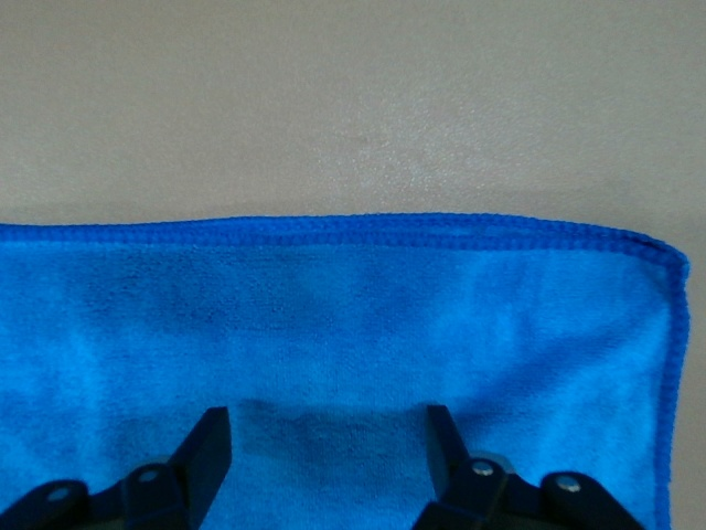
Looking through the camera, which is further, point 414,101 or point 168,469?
point 414,101

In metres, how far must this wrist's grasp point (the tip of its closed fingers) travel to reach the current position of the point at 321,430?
0.01

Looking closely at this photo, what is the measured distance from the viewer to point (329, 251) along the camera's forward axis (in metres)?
0.15

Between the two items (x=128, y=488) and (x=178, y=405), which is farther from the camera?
(x=178, y=405)

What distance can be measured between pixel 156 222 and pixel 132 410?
2.67 inches

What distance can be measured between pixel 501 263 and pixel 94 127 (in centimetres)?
14.6

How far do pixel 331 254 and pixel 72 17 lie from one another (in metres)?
0.12

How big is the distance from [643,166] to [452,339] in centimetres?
9.0

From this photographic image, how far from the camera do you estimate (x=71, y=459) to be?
154 millimetres

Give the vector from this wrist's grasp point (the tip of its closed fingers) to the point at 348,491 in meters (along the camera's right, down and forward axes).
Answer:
(0.008, 0.023, -0.008)

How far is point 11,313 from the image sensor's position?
14.9cm

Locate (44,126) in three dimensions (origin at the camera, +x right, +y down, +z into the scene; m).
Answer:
(-0.106, -0.048, 0.143)

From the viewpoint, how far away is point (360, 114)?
144 millimetres

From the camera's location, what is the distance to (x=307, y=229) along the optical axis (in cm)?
14.7

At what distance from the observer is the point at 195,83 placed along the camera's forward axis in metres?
0.14

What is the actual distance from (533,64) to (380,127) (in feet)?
0.18

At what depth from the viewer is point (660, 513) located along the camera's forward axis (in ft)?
0.51

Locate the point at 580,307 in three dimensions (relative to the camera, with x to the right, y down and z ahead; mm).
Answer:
(78, 14, 148)

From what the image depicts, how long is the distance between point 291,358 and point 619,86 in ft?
0.48

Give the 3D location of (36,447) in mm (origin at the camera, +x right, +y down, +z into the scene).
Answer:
(-115, 65, 153)

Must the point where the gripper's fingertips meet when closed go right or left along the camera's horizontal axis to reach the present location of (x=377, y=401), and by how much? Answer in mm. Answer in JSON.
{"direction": "right", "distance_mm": 19}

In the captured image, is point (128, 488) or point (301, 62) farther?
point (301, 62)

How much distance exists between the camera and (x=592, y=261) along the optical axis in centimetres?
14.7

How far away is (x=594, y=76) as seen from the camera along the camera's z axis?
0.472 feet

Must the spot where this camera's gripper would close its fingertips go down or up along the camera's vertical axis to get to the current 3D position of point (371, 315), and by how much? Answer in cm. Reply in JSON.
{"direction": "up", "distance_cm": 4.3}
